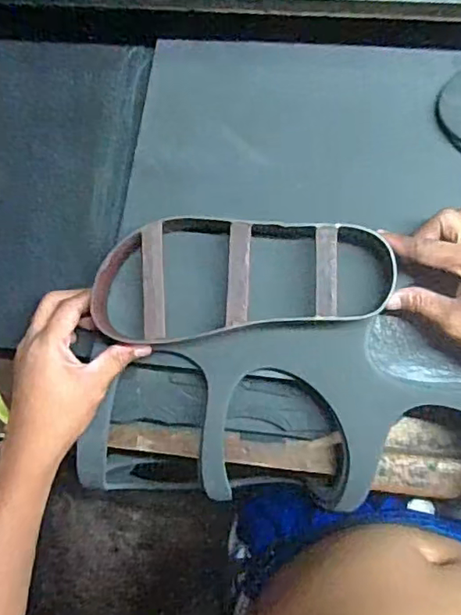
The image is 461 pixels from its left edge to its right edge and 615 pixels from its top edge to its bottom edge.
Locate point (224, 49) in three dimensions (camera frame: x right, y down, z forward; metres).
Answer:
(-0.005, -0.228, 0.488)

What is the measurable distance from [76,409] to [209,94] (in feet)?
0.97

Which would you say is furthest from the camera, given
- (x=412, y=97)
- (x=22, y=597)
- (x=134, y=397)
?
(x=134, y=397)

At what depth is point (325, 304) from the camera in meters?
0.44

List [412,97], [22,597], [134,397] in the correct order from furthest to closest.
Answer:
[134,397] > [412,97] > [22,597]

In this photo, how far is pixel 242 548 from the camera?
0.58 metres

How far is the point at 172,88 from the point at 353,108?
16.3cm

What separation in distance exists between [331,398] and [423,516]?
0.15 meters

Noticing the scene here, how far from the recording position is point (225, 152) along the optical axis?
1.684 feet

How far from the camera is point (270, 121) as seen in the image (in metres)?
0.51

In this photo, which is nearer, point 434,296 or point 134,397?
point 434,296

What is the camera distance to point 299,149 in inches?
20.23

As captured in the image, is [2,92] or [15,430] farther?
[2,92]

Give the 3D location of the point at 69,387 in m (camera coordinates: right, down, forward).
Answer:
(-0.130, 0.064, 0.451)

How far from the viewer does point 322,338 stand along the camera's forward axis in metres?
0.47

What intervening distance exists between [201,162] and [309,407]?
24.6cm

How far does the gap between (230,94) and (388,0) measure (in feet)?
0.49

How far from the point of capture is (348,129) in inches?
19.80

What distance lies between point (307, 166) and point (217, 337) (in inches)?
7.21

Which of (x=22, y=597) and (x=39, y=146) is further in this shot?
(x=39, y=146)

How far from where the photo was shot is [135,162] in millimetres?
502

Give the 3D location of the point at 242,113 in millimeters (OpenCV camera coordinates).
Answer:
(11, -177, 504)

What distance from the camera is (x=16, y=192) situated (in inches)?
21.28
